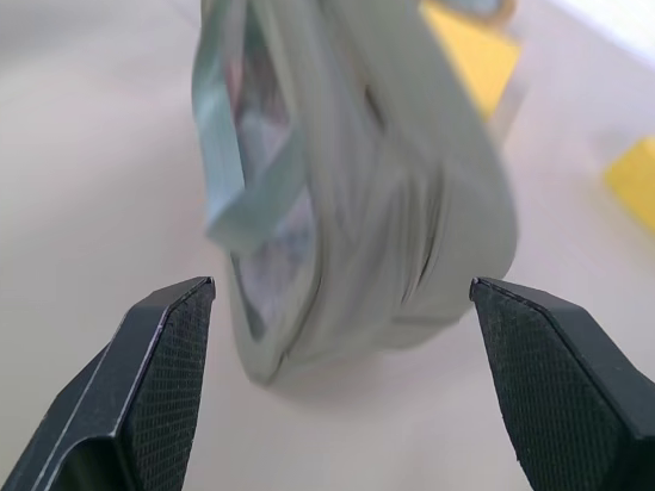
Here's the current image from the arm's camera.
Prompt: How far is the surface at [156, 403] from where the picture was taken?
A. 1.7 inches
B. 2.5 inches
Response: B. 2.5 inches

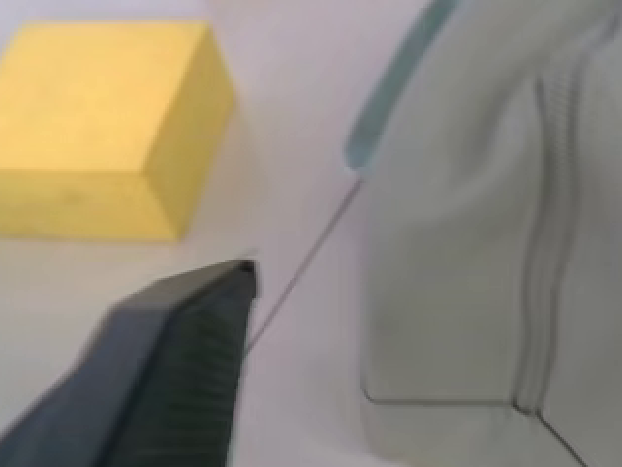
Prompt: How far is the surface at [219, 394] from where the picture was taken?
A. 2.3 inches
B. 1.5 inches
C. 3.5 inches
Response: C. 3.5 inches

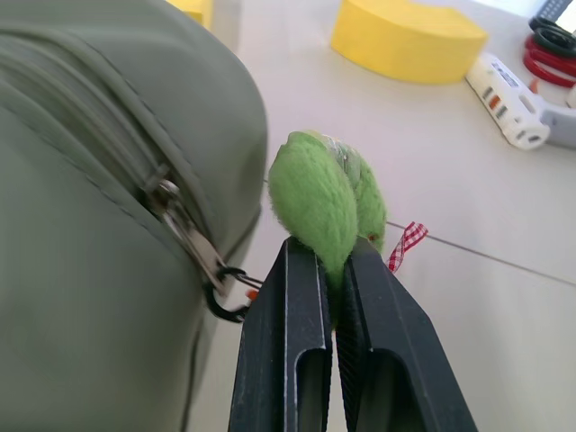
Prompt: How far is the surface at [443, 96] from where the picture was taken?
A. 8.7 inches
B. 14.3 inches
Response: B. 14.3 inches

